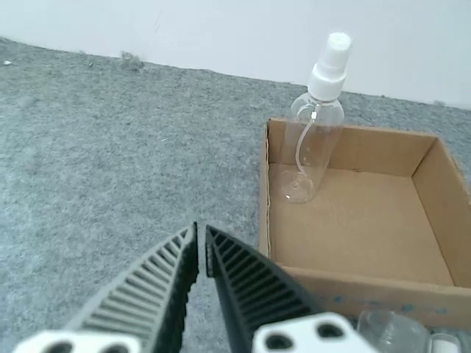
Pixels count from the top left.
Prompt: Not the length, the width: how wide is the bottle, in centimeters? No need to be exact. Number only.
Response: 4

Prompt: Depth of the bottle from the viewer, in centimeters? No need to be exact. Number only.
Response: 24

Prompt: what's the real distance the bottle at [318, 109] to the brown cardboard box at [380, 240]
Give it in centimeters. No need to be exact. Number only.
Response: 13

